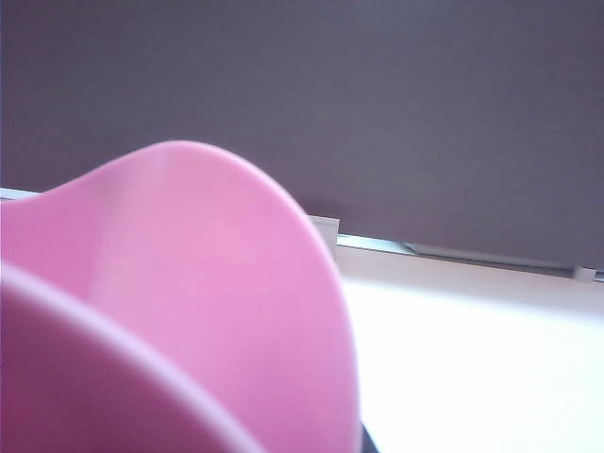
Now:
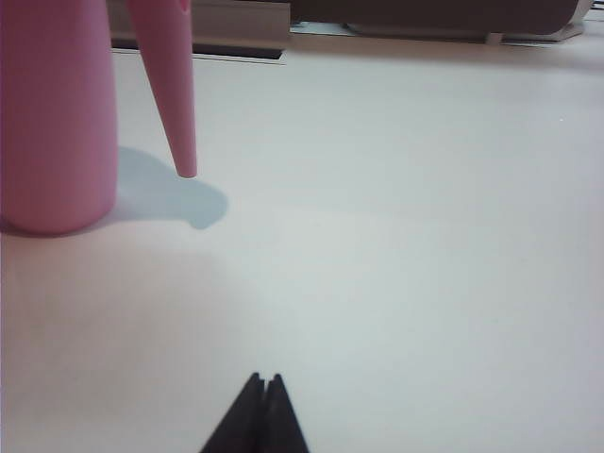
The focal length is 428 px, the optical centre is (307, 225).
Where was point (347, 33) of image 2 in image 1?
[402, 251]
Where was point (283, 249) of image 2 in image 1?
out of view
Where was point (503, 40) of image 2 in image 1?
[595, 276]
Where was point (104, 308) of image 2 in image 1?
out of view
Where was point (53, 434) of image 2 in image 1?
out of view
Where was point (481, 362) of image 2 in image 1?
out of view
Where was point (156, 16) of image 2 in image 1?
out of view
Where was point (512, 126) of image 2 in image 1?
out of view
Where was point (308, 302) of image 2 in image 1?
out of view
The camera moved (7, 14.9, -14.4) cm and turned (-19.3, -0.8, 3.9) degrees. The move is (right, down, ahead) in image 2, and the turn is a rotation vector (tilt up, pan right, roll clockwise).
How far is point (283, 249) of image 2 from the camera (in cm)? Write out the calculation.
Same point in image 1: out of view, so can't triangulate
Depth by eye ≈ 30.9 cm
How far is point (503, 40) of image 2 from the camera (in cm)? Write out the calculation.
Same point in image 1: (595, 276)
Lens distortion: small
Without the rotation = (595, 276) rotated by (19.3, 0.8, -3.9) degrees = (609, 109)
Disparity in x = 609 - 503 = 106 px
Pixels from centre = 609 - 307 = 302 px
Depth = (focal length · move right - pixels from centre · move ahead) / disparity = (428 · 7 - 302 · (-14.4)) / 106 = (2996 - (-4348.8)) / 106 = 7344.8 / 106 = 69.3 cm
